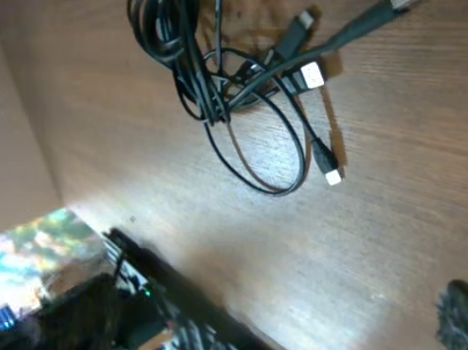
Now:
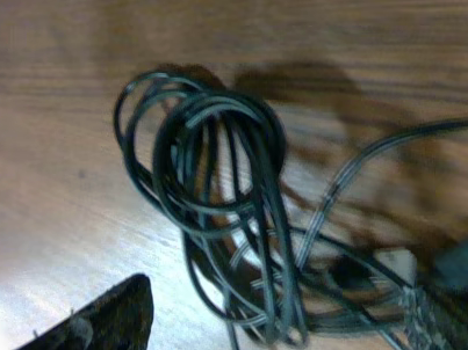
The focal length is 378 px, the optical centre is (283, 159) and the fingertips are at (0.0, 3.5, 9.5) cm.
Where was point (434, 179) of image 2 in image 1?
[274, 1]
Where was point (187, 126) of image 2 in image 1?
[159, 2]
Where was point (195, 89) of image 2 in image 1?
out of view
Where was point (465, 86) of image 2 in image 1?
out of view
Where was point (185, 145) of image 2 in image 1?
[161, 16]
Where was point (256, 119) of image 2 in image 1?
out of view
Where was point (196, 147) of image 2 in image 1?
[166, 15]
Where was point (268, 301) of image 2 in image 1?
[197, 89]
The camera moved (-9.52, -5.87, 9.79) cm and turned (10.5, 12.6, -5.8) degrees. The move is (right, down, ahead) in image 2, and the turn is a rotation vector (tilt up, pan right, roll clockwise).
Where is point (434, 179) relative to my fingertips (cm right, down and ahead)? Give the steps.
In image 1: (274, 1)
Lens distortion: small
With the camera's turn undone = (274, 1) rotated by (-10.5, -12.6, 5.8) degrees = (204, 70)
Parallax in x = 204 − 434 = -230 px
Pixels from centre = 204 − 283 = -79 px
Depth = (focal length × move right − pixels from centre × move ahead) / parallax = (378 × (-9.52) − (-79) × 9.79) / (-230) = (-3598.56 − (-773.41)) / (-230) = -2825.15 / (-230) = 12.3 cm
Right of the camera = (x − centre x) × depth / focal length = (434 − 283) × 12.3 / 378 = 4.9 cm
Down from the camera = (y − centre y) × depth / focal length = (179 − 159) × 12.3 / 378 = 0.7 cm
From the fingertips = (right, down, depth) − fingertips = (4.9, 0.7, 12.3) − (0.0, 3.5, 9.5) = (4.9, -2.8, 2.8) cm
Between the fingers? no
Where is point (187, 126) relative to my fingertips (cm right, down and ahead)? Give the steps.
In image 1: (159, 2)
Lens distortion: small
With the camera's turn undone = (159, 2) rotated by (-10.5, -12.6, 5.8) degrees = (84, 51)
Parallax in x = 84 − 187 = -103 px
Pixels from centre = 84 − 283 = -199 px
Depth = (focal length × move right − pixels from centre × move ahead) / parallax = (378 × (-9.52) − (-199) × 9.79) / (-103) = (-3598.56 − (-1948.21)) / (-103) = -1650.35 / (-103) = 16.0 cm
Right of the camera = (x − centre x) × depth / focal length = (187 − 283) × 16.0 / 378 = -4.1 cm
Down from the camera = (y − centre y) × depth / focal length = (126 − 159) × 16.0 / 378 = -1.4 cm
From the fingertips = (right, down, depth) − fingertips = (-4.1, -1.4, 16.0) − (0.0, 3.5, 9.5) = (-4.1, -4.9, 6.5) cm
Between the fingers? no
